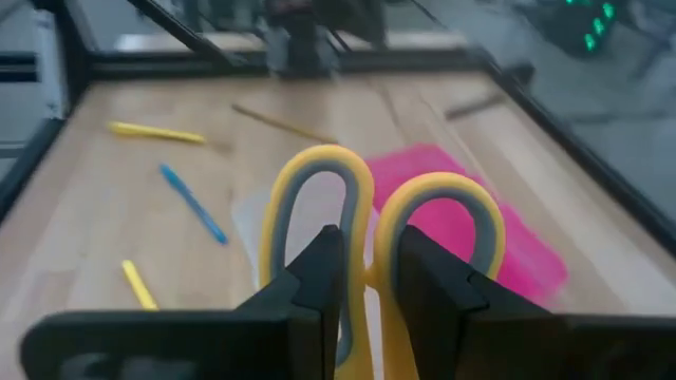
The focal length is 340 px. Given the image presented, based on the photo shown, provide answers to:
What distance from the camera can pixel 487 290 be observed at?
2.62 inches

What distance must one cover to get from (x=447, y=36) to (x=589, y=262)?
0.579 meters

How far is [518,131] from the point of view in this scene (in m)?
0.541

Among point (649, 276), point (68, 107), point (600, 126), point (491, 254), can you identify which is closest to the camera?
point (491, 254)

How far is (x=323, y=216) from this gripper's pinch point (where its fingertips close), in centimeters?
27.0

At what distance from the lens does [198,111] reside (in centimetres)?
52.2

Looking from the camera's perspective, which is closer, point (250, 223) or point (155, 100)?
point (250, 223)

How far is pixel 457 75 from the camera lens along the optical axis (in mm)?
667

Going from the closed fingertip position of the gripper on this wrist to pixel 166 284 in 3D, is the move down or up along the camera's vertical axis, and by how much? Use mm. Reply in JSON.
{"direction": "down", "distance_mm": 70}

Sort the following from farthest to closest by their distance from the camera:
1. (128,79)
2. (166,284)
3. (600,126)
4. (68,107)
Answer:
(600,126) → (128,79) → (68,107) → (166,284)

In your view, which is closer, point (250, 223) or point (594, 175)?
point (250, 223)

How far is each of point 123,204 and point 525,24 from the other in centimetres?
421.6

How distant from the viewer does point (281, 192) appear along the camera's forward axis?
0.103 metres

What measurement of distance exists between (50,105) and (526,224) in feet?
2.156

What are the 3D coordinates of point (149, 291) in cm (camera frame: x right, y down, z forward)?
(-17.0, 9.4, 31.1)

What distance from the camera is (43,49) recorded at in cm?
48.3

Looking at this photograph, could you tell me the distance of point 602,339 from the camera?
0.034 m

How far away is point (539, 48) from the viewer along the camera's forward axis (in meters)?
3.154

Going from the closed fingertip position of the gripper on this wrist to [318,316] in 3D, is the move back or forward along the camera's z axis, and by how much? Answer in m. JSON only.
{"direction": "back", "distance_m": 0.051}

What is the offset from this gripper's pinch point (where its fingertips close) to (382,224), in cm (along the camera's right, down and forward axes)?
(0.3, -0.8, -0.8)

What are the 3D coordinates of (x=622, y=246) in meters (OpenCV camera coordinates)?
(0.323, 0.065, 0.384)

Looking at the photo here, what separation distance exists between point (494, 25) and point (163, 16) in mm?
3785

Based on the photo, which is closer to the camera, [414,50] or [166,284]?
[166,284]

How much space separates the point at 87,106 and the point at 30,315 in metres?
0.346

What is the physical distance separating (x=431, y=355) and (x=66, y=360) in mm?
67

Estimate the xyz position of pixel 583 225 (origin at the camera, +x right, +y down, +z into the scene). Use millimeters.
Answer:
(293, 43, 404)

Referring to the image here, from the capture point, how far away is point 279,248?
0.103 meters
